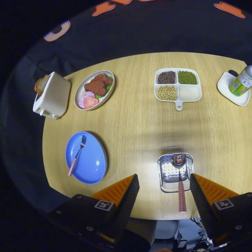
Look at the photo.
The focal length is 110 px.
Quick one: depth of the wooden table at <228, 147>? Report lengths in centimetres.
22.3cm, roughly.

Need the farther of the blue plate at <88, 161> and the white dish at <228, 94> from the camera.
the blue plate

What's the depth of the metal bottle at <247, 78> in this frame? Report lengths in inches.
That's 5.6in.

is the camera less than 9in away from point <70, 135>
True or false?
False

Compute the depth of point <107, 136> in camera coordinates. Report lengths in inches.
Around 15.1in.

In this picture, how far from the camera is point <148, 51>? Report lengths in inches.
The camera is 18.5in from point <148, 51>.

